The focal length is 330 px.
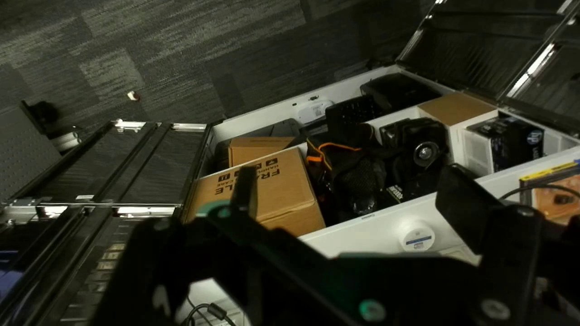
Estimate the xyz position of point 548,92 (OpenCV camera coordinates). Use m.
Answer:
(0.518, -0.144, 0.670)

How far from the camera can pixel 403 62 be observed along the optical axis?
121.0 centimetres

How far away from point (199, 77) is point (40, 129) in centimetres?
69.6

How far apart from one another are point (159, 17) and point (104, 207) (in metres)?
0.861

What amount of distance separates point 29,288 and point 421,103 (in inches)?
39.93

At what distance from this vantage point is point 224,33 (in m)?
1.352

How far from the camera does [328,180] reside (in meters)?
0.840

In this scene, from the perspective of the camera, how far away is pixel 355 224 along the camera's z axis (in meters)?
0.646

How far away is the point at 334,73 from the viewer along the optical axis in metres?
1.439

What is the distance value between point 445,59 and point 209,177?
2.590 ft

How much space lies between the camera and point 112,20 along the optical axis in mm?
1313

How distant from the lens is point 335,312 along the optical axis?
69mm

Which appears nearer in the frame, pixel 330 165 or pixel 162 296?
pixel 162 296

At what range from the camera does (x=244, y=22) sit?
133.9 cm

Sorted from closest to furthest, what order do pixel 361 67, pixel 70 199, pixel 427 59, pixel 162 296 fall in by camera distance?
pixel 162 296 → pixel 70 199 → pixel 427 59 → pixel 361 67

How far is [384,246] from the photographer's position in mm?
661

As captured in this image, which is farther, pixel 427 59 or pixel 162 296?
pixel 427 59

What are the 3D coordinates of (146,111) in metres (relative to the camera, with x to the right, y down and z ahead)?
(-0.638, -0.234, 1.467)

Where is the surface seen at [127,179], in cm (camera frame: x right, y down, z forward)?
(-45.7, 4.2, 92.8)

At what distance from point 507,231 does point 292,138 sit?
1.047 metres

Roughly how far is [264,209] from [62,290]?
0.403 metres

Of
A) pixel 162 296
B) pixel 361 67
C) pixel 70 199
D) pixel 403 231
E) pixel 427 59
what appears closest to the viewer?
pixel 162 296

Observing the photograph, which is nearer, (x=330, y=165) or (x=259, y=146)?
(x=330, y=165)
